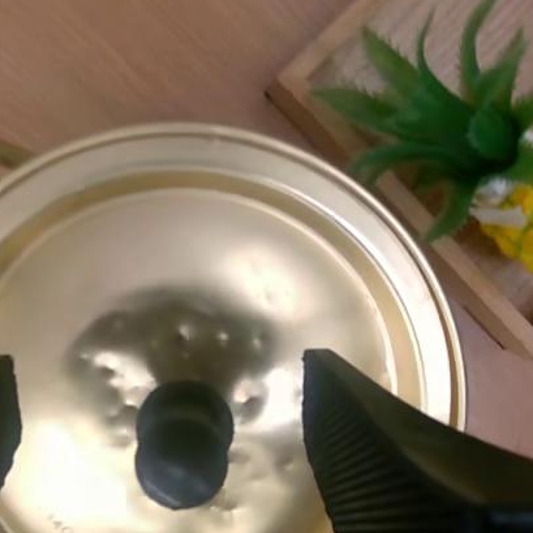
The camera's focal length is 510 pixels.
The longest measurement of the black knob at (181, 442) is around 3 cm.
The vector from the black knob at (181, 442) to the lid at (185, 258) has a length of 5 cm.
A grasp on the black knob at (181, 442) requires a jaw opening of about 2 cm.
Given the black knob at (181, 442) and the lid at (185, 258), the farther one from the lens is the lid.
